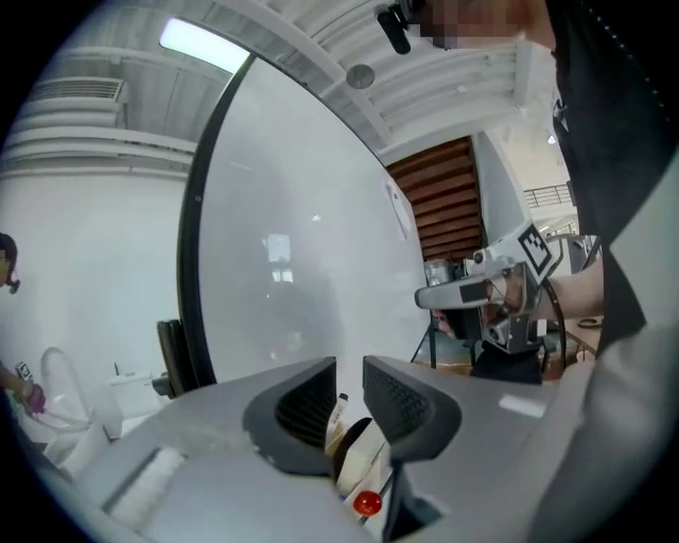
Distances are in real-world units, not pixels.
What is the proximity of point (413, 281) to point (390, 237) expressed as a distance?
0.30 m

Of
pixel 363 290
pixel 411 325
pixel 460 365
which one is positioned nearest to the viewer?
pixel 363 290

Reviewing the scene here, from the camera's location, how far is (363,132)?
1385mm

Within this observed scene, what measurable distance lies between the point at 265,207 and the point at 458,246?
10.617 ft

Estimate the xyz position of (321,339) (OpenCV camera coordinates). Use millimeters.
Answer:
(-32, 98, 234)

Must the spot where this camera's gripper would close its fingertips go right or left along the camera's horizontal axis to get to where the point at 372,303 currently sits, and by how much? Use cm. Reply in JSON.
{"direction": "right", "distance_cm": 6.4}

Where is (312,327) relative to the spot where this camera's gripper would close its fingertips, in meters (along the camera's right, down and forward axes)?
(-0.052, 0.021, 0.113)

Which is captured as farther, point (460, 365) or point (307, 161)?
point (460, 365)

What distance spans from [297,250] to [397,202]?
67.1 cm

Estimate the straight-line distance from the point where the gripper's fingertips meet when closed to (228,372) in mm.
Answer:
126

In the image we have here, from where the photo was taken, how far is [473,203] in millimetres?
1860

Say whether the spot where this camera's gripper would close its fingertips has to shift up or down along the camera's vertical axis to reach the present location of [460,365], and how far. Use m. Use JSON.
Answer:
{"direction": "down", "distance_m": 0.939}

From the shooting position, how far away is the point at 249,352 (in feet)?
0.47

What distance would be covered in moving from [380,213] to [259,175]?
41.4 cm

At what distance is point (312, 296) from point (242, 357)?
12.3cm

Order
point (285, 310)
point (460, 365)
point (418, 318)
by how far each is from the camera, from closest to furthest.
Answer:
point (285, 310) < point (418, 318) < point (460, 365)

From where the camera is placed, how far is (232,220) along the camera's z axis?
14.8cm

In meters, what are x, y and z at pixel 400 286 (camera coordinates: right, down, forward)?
(0.209, 0.041, 0.565)

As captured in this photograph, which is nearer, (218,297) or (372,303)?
(218,297)

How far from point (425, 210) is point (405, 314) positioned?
7.174ft

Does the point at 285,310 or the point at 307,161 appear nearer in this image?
the point at 285,310

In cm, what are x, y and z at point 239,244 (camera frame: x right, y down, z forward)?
(-11.1, -3.4, 15.2)

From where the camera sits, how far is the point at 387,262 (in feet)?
1.62

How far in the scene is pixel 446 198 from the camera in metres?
1.95

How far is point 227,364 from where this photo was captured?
0.403ft

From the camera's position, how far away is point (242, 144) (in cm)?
15.4

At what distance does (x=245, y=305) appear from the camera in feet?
0.49
